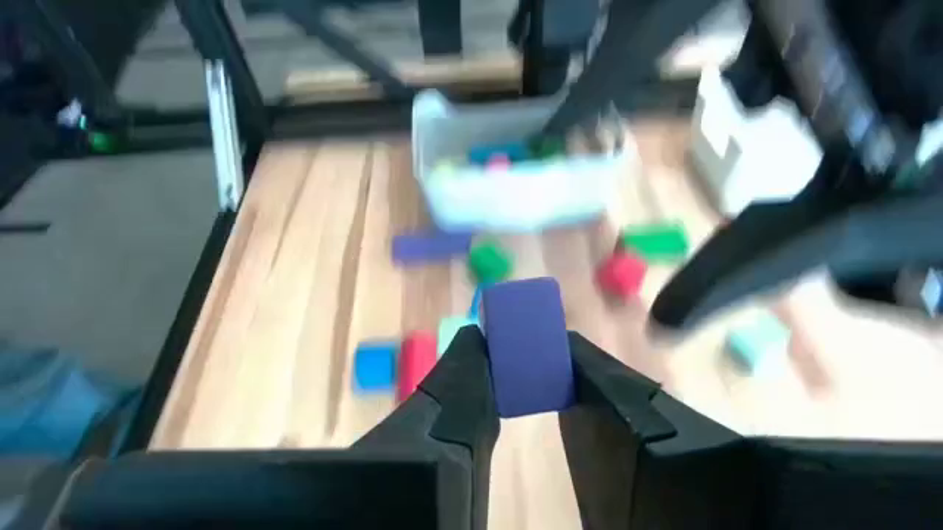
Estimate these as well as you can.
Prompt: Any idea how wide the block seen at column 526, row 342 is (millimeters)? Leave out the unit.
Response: 15

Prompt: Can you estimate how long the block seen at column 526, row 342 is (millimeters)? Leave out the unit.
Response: 25

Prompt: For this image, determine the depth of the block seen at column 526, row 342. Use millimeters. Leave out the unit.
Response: 89

